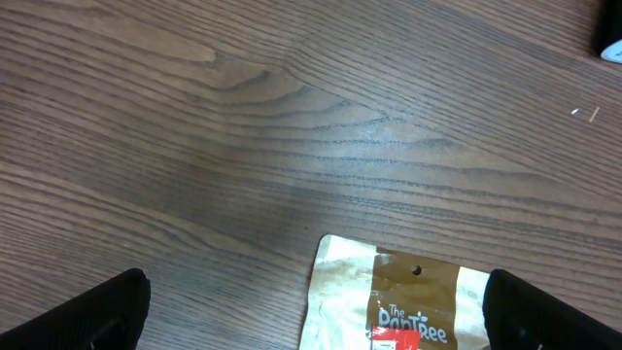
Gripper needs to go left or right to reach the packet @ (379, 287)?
right

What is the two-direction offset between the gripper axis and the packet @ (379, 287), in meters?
0.053 m to the right, 0.114 m down

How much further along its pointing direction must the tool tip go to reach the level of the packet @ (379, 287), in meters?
about 0.112 m

